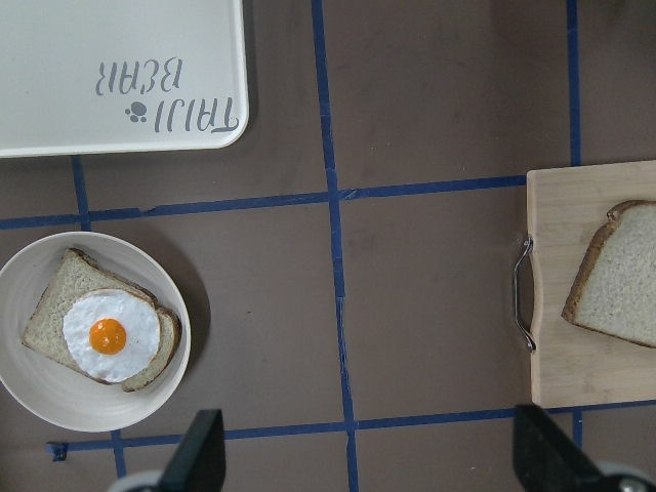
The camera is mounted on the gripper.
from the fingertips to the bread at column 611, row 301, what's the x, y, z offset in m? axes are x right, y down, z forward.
(0.254, -0.005, 0.290)
